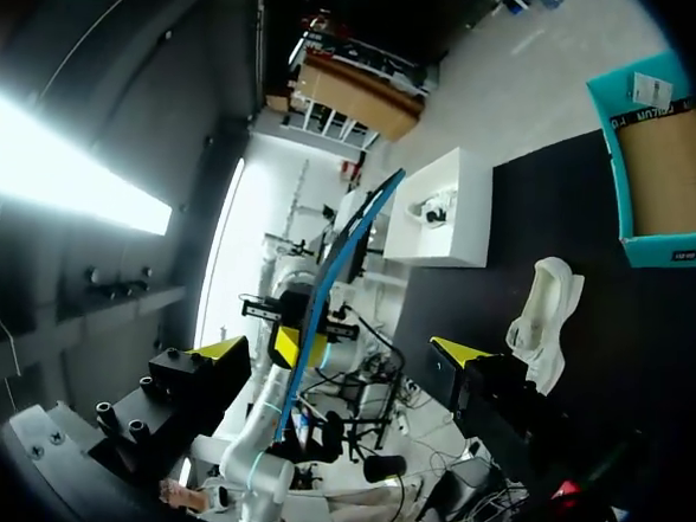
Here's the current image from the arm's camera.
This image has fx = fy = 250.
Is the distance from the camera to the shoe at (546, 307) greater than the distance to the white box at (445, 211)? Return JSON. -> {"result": false}
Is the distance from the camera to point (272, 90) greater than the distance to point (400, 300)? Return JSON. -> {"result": true}
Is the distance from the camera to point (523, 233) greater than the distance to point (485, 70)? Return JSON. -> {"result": false}
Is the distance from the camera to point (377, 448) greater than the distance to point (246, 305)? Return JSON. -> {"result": true}
